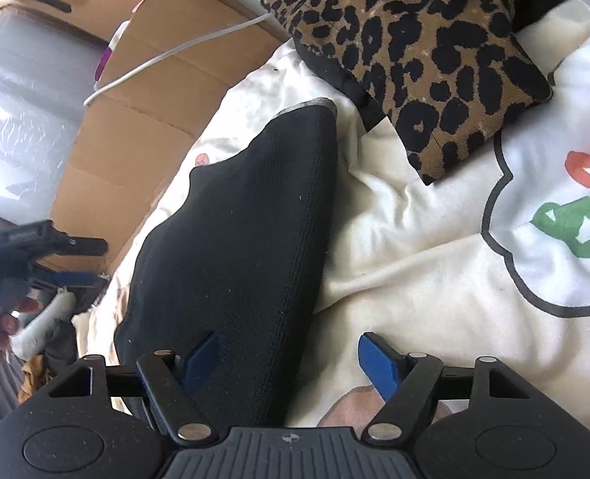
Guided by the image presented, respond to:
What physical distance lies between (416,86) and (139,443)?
0.184 meters

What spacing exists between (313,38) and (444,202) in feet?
0.468

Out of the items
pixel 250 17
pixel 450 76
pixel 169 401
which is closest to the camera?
pixel 169 401

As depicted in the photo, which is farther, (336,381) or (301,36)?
(301,36)

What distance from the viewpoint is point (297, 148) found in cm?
19.4

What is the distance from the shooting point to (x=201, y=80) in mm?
452

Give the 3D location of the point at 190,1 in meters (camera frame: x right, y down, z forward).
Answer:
(-0.140, -0.328, 0.335)

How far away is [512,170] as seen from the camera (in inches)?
4.88

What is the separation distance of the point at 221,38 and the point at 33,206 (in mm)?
667

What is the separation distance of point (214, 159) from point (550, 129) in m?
0.369

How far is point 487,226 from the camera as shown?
0.132 meters

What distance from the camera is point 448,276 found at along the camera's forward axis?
0.137m

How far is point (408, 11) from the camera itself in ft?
0.461

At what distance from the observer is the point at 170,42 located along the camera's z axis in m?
0.380

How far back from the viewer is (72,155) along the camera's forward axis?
52.4 cm

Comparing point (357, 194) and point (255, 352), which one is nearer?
point (255, 352)

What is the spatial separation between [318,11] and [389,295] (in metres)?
0.193

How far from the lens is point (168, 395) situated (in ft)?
0.213

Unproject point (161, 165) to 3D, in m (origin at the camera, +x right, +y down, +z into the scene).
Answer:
(-0.260, -0.148, 0.582)

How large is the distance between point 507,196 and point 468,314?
5.8cm

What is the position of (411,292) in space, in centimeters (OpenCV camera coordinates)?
(5.6, 2.5, 14.8)

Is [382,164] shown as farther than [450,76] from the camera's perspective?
Yes

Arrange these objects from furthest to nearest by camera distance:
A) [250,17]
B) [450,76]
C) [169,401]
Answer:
[250,17] > [450,76] > [169,401]
